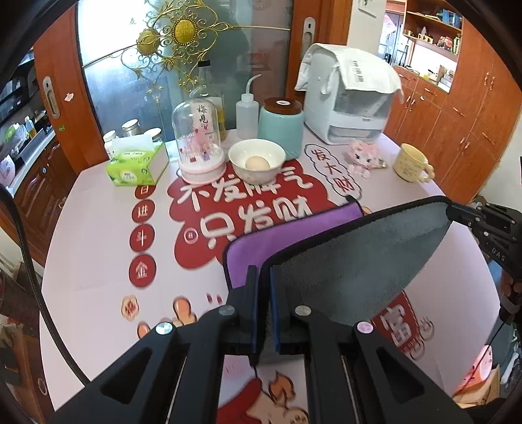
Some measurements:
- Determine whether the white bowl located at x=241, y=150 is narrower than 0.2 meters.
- yes
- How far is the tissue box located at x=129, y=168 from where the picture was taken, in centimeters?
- 36.3 centimeters
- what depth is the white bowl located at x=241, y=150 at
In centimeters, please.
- 40.6 centimeters
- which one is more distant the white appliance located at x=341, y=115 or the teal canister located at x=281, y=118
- the white appliance
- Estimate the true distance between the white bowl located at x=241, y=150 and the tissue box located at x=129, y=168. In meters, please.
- 0.254 meters
